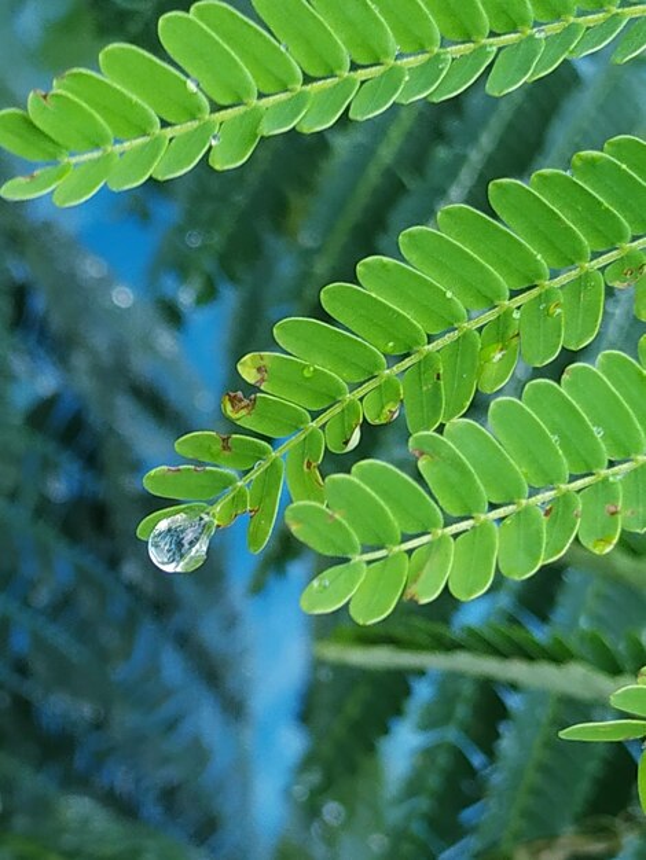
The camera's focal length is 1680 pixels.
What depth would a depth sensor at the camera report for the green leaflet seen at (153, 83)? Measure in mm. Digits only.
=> 114
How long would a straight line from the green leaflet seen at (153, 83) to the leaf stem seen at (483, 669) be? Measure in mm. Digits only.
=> 72
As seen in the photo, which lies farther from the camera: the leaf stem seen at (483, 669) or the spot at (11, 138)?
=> leaf stem seen at (483, 669)
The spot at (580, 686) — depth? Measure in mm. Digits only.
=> 157
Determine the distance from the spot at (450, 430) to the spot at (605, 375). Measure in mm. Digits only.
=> 12
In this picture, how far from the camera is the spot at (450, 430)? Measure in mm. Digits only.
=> 114
